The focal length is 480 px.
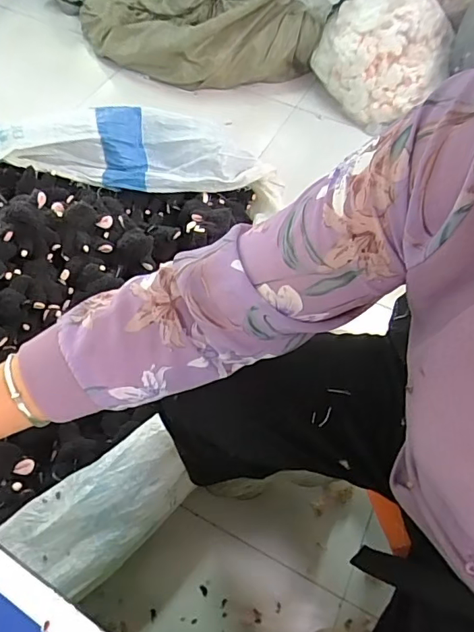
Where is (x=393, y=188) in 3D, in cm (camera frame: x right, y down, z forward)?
(8.8, -7.2, 26.6)

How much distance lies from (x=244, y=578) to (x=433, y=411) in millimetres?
644

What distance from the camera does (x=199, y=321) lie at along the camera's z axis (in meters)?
0.368

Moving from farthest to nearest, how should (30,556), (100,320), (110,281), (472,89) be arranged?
1. (110,281)
2. (30,556)
3. (100,320)
4. (472,89)

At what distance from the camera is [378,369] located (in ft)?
1.691

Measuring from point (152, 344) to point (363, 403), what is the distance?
238 mm

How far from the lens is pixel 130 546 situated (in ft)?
2.379

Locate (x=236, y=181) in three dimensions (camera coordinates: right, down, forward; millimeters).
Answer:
(-2, -318, 1107)

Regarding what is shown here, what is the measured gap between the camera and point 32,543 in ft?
2.278

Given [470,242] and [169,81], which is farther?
[169,81]

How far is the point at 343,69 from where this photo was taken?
1.328 m

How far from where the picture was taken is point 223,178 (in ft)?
3.605

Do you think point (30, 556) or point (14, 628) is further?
point (30, 556)

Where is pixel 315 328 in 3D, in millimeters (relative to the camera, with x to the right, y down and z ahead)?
(58, 9, 352)

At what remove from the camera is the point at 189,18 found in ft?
4.429

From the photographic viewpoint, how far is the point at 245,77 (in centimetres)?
146.8

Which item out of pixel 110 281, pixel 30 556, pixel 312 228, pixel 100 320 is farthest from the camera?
pixel 110 281

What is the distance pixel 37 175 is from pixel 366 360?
0.929 metres

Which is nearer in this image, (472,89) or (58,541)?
(472,89)

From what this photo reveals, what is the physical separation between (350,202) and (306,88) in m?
1.389

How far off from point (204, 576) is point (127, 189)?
82.3 centimetres

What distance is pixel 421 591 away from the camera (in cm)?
48.5

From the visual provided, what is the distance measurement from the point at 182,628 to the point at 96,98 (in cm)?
148.2
